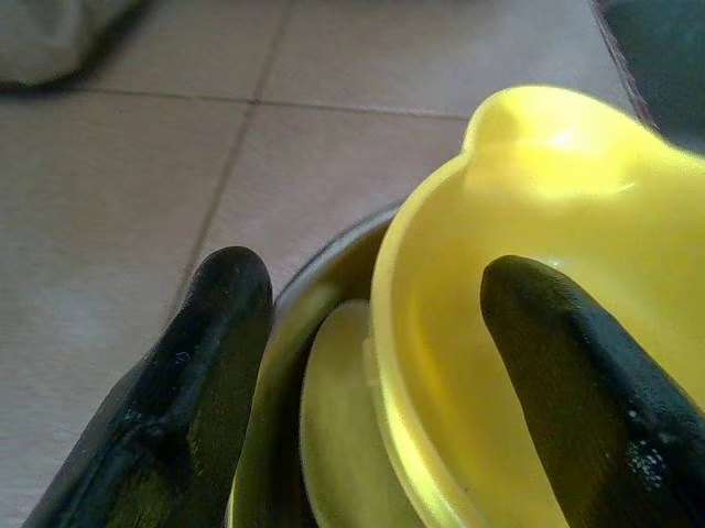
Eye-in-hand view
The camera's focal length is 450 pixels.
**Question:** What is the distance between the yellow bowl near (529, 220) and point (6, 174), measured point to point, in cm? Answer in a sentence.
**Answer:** The distance of the yellow bowl near (529, 220) from point (6, 174) is about 22.2 cm.

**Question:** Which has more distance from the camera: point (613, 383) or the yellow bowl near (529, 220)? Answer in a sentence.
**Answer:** Of the two, the yellow bowl near (529, 220) and point (613, 383), the farther is the yellow bowl near (529, 220).

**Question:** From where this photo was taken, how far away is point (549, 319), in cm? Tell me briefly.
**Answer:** The distance between the lens and point (549, 319) is 7.6 cm.

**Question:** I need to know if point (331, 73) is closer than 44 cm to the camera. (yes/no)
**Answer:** yes

